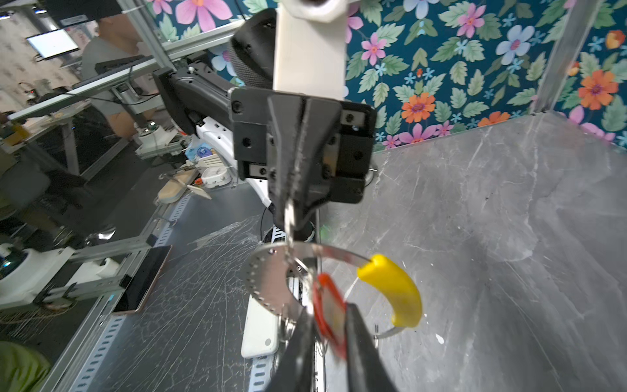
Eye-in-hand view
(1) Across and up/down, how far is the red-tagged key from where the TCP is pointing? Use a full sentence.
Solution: The sideways and vertical offset from the gripper's axis to the red-tagged key is 0.1 in to the right and 0.0 in down.
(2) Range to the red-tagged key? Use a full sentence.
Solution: In this image, the depth of the red-tagged key is roughly 3.7 in.
